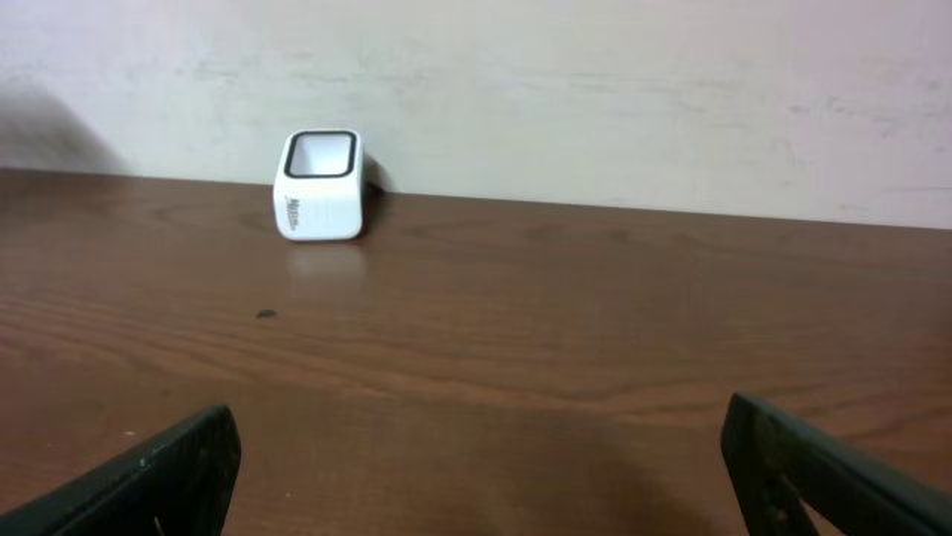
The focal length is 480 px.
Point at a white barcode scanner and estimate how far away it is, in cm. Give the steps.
Location: (320, 185)
Edges: (274, 185), (363, 185)
Apparent size = 363 − 274 = 89 px
Actual size ≈ 8.7 cm
Distance = focal length × actual size / apparent size = 480 × 8.7 / 89 = 46.9 cm
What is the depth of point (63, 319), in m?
0.386
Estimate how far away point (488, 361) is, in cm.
35.4
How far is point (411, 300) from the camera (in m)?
0.418
